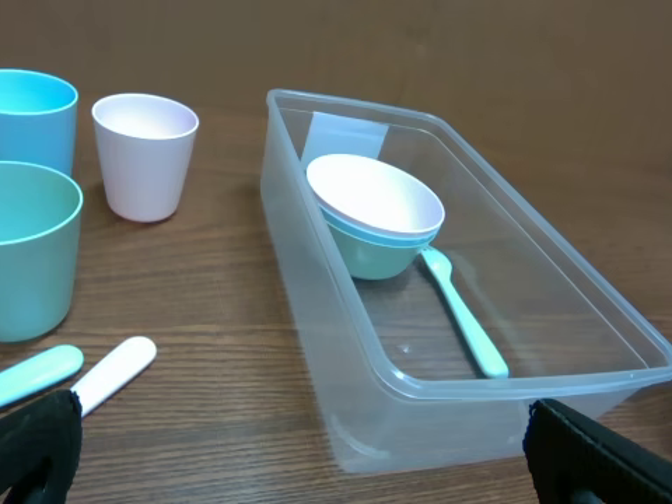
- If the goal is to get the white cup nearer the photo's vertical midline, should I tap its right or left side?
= left
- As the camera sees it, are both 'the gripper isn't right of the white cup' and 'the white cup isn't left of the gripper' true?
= no
